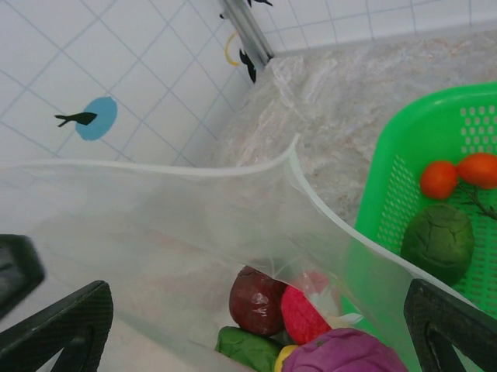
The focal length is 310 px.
Would lining up on the dark green vegetable at (439, 238) mean heading right? Write 1 for yes and 0 for no.
Answer: 1
What's the sideways correction so the jaws line up with the perforated green plastic basket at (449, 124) (cm)?
Answer: Right: 19.4 cm
Guess how far the dark green vegetable at (439, 238) is from the lens. (in cm)
Answer: About 26.2 cm
